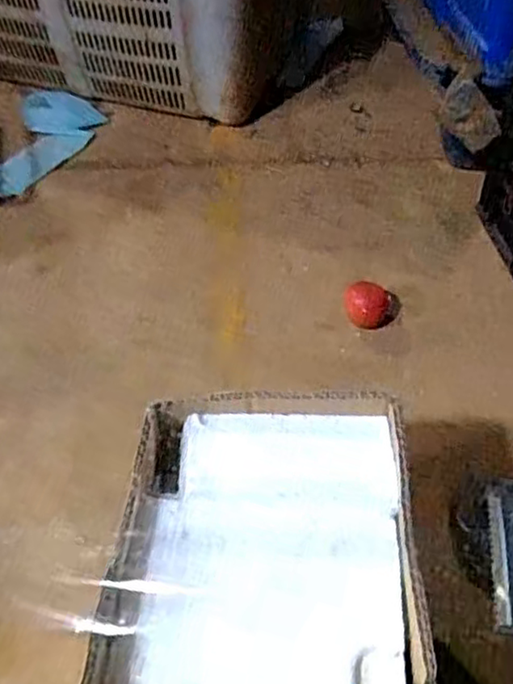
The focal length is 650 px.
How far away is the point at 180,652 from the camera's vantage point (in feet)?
1.211

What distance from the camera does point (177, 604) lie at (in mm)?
379

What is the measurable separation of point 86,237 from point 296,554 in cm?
66.5

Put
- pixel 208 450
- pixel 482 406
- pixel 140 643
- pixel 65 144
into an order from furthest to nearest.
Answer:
pixel 65 144 → pixel 482 406 → pixel 208 450 → pixel 140 643

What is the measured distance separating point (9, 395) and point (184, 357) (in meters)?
0.214

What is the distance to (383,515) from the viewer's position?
0.407m

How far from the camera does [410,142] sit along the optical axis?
1.162m

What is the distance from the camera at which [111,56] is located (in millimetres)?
1024

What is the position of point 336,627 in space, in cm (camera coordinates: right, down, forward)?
(4.4, 15.5, 38.3)

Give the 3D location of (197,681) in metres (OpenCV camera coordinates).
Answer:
(-0.030, 0.173, 0.364)

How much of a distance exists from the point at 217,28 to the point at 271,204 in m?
0.291

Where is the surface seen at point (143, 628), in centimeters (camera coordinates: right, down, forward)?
(-6.0, 15.0, 36.9)

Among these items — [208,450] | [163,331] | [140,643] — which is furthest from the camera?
[163,331]

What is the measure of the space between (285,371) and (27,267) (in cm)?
38.7

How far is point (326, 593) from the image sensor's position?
0.390 meters

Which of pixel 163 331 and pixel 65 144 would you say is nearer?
pixel 163 331

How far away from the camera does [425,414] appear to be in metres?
0.753

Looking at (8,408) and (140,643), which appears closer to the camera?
(140,643)

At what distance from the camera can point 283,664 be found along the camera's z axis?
14.72 inches

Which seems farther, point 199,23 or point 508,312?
point 199,23

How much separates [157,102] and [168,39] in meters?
0.143

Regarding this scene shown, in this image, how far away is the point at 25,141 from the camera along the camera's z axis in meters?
1.053

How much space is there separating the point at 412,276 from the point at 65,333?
470 mm
